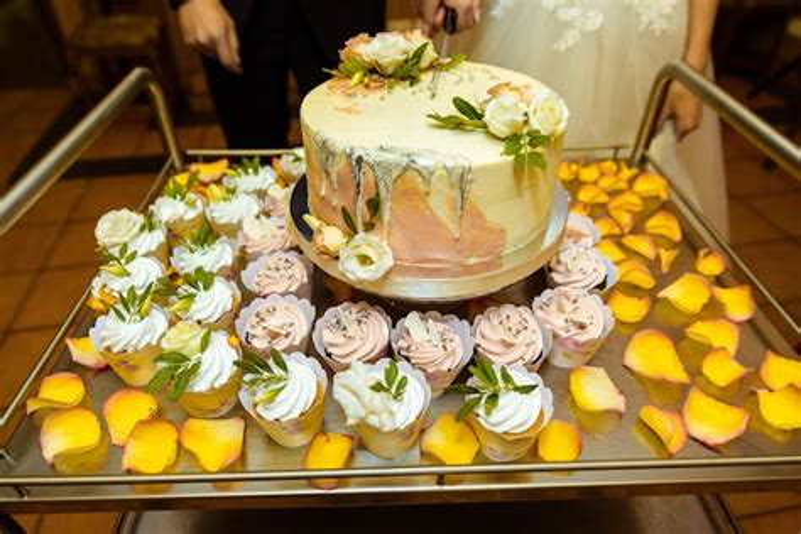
**Question:** Find the distance between the cupcake with white frosting at (384,404) and the camera.
**Answer:** Roughly 782 millimetres.

**Question:** If I drew a straight line from the cupcake paper liner at (301,423) to pixel (538,252), how long would it be?
**Answer:** I'd say 290 millimetres.

**Question:** Could you estimate how far the cupcake with pink frosting at (433,347) is from the camera?
**Answer:** Somewhere near 856 millimetres.

**Question:** Tell me the distance from the viewpoint to pixel (771,419).
**Answer:** The depth is 849 millimetres.

**Question:** How far from the camera would you say the cupcake paper liner at (301,423) is?
**Answer:** Its depth is about 818 millimetres.

**Question:** For this image, determine the depth of the silver cake stand.
**Answer:** Estimated at 866 millimetres.

**Question:** the camera and pixel (279,394) less than 2000 millimetres apart?
**Answer:** Yes.

